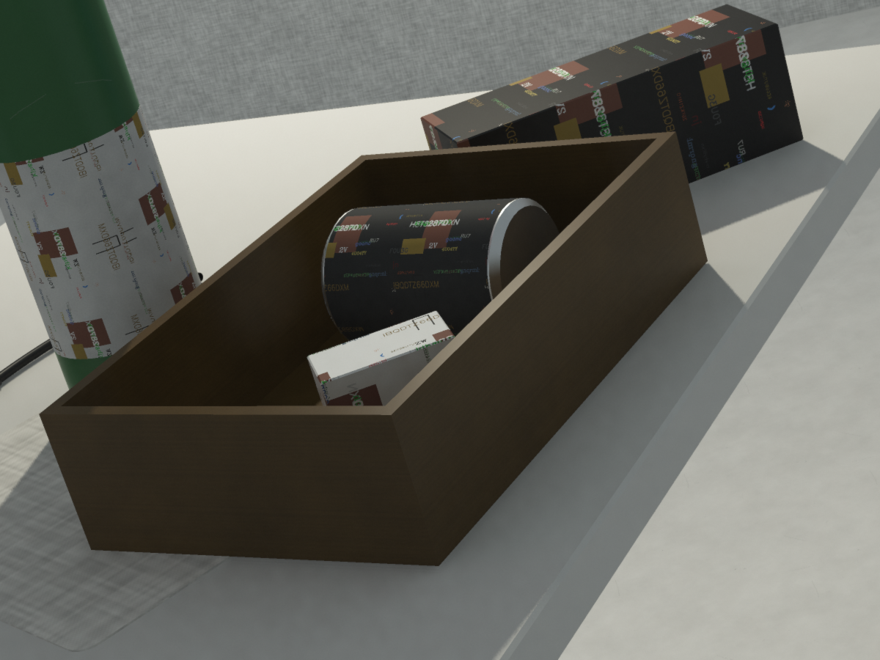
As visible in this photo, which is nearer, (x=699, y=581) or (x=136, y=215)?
(x=136, y=215)

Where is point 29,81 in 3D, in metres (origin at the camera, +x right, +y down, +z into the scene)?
(-0.208, -0.126, 1.131)

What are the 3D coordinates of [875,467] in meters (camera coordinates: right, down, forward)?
(0.554, 0.175, 2.839)

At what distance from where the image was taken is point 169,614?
995 mm

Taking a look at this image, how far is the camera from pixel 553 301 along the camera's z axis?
41.40 inches

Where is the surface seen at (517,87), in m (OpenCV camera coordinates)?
(0.046, -0.143, 1.314)

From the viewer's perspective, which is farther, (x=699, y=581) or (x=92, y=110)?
(x=699, y=581)

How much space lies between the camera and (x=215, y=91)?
4.856 m

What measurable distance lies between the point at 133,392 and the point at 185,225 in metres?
0.412

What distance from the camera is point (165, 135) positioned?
1.702m

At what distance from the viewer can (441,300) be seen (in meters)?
1.125

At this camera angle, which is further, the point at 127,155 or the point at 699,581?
the point at 699,581

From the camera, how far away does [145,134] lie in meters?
1.183

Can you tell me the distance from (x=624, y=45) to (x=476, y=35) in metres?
3.408

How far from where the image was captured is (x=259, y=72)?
15.820ft

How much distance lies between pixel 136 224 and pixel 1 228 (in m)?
0.453

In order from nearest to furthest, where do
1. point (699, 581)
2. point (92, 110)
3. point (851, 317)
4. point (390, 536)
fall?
point (390, 536)
point (92, 110)
point (699, 581)
point (851, 317)

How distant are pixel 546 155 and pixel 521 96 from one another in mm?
107

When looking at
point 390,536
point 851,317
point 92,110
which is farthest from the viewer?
point 851,317

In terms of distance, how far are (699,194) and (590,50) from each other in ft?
11.300

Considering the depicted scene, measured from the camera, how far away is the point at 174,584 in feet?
3.339

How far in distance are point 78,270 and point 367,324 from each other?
0.155 meters

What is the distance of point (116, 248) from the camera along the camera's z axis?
117.0 centimetres
